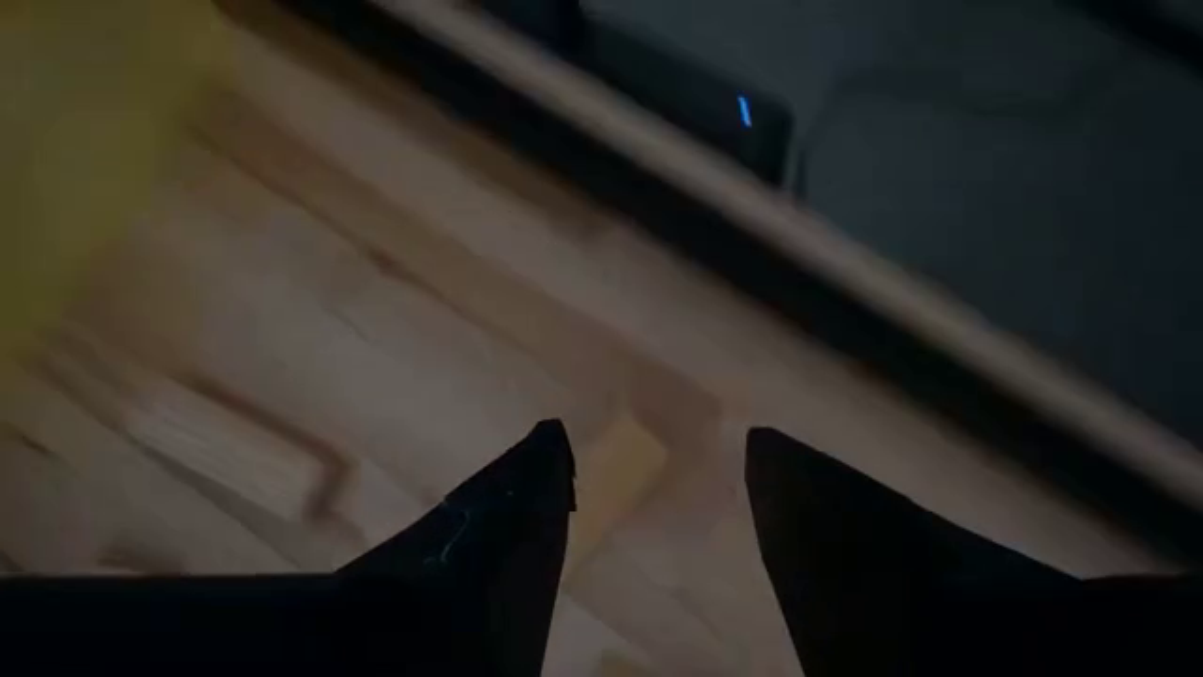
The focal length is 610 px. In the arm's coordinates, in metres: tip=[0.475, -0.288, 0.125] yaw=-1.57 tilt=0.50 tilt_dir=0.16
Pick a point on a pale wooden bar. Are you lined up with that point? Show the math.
Pale wooden bar: pixel (624, 478)
Going straight down, the gripper lands at: (662, 434)
Gap right in the picture ≈ -0.014 m
Gap up in the picture ≈ -0.016 m
Picture right, in the arm's axes = (cos(yaw), sin(yaw)) = (cos(-1.57), sin(-1.57)) = (0.001, -1.000)
Picture up, in the arm's axes = (-sin(yaw), cos(yaw)) = (1.000, 0.001)
Move = gap right · picture right + gap up · picture up = -0.014 · (0.001, -1.000) + (-0.016) · (1.000, 0.001) = (-0.016, 0.014) m
Target = tip + move = (0.475, -0.288) + (-0.016, 0.014) = (0.459, -0.274) m
Length of the move = √((-0.016)² + 0.014²) = 0.021 m
Lined up (within 0.02 m)? 0.021 ≥ 0.02, so no
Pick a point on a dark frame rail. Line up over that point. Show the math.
Dark frame rail: pixel (790, 284)
Going straight down, the gripper lands at: (662, 434)
Gap right in the picture ≈ 0.050 m
Gap up in the picture ≈ 0.058 m
Picture right, in the arm's axes = (cos(yaw), sin(yaw)) = (cos(-1.57), sin(-1.57)) = (0.001, -1.000)
Picture up, in the arm's axes = (-sin(yaw), cos(yaw)) = (1.000, 0.001)
Move = gap right · picture right + gap up · picture up = 0.050 · (0.001, -1.000) + 0.058 · (1.000, 0.001) = (0.058, -0.050) m
Target = tip + move = (0.475, -0.288) + (0.058, -0.050) = (0.533, -0.338) m
Length of the move = √(0.058² + (-0.050)²) = 0.077 m
Already lined up (within 0.02 m)? 0.077 ≥ 0.02, so no
